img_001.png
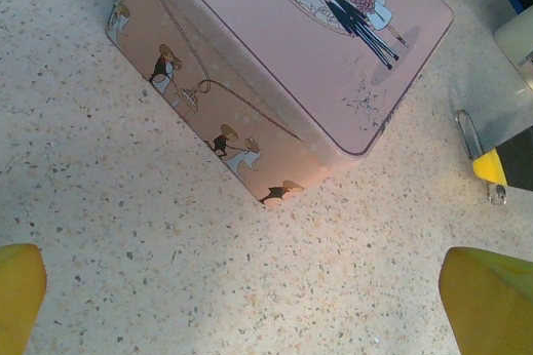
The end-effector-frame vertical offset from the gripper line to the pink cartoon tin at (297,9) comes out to 2.3 centimetres up.
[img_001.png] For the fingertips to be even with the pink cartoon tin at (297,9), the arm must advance 18.2 centimetres.
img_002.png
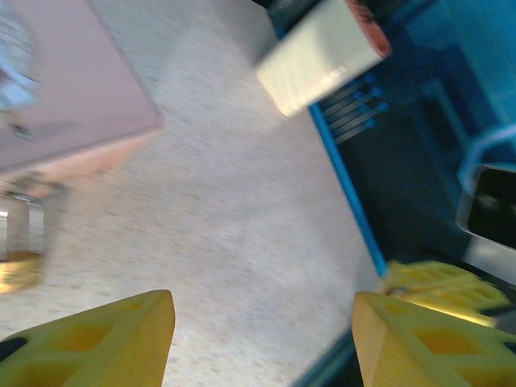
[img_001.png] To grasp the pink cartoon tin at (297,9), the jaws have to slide right.
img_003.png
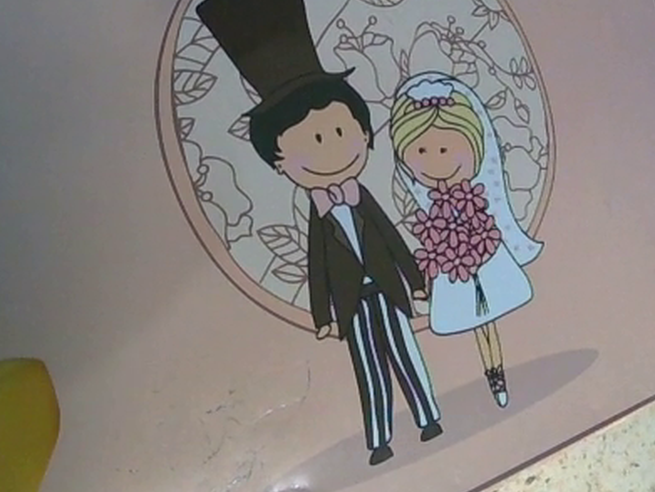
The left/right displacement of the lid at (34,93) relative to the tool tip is 7.2 centimetres to the left.
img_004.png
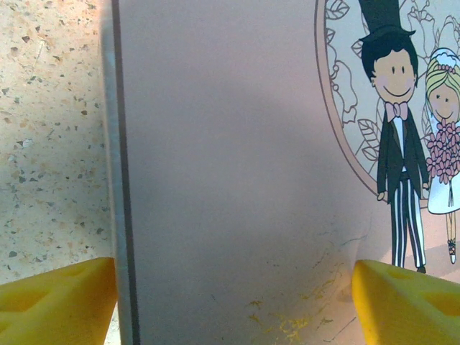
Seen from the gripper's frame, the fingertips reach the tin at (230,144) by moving 0.1 centimetres to the left, 4.1 centimetres up and 1.3 centimetres forward.
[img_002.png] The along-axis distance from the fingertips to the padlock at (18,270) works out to 10.6 centimetres.
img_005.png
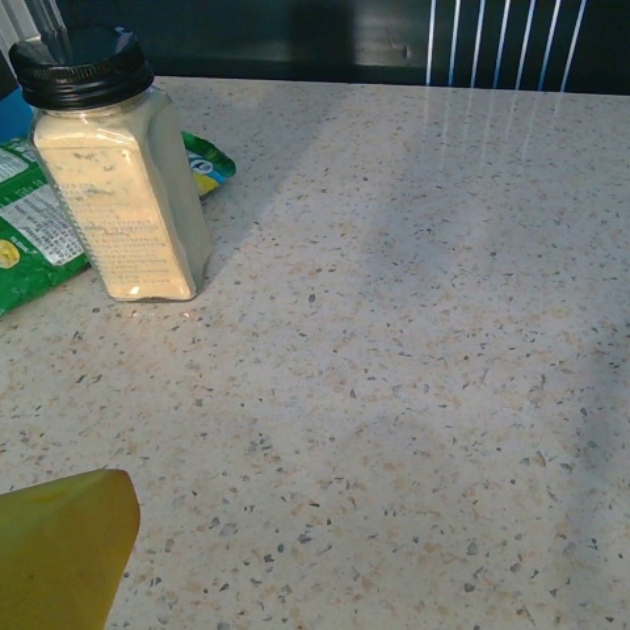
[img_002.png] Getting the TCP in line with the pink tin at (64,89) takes 14.3 centimetres to the left and 3.8 centimetres up.
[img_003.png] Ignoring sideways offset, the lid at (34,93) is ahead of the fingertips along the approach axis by 5.8 centimetres.
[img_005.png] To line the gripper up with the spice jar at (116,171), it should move 10.0 centimetres to the left and 3.5 centimetres up.
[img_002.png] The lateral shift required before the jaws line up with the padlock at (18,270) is 17.9 centimetres to the left.
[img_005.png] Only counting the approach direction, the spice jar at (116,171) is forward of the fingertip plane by 11.9 centimetres.
